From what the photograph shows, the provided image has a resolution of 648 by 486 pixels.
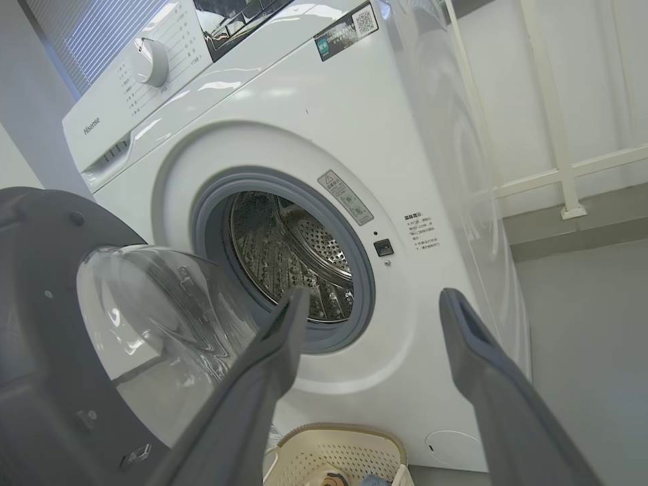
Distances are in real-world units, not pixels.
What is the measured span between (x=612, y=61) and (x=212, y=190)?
44.00 inches

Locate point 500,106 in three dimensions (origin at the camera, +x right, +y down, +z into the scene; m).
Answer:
(0.573, -0.445, 1.021)

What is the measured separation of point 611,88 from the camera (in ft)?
2.824

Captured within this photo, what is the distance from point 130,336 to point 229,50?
32.0 cm

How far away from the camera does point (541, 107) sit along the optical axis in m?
0.965

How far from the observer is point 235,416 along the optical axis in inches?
2.71

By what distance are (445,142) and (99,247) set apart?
40.6 cm

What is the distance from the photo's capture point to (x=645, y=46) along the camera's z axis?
78.0 centimetres

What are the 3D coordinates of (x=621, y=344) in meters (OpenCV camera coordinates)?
(0.619, 0.214, 0.619)

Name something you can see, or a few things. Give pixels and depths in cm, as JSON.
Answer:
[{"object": "white railing", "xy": [607, 163], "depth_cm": 91.9}, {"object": "basket", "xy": [337, 451], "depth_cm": 65.2}, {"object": "washing machine", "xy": [310, 121], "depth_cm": 37.7}]

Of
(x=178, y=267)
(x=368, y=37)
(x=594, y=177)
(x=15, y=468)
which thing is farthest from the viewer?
(x=594, y=177)

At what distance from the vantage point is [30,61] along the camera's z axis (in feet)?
5.146

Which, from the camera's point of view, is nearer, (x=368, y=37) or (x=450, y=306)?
(x=450, y=306)

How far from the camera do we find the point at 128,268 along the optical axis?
15.03 inches

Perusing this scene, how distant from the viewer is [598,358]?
2.027ft

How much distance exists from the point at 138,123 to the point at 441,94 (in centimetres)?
43.4

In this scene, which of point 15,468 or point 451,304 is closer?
point 451,304

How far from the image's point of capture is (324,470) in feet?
2.109
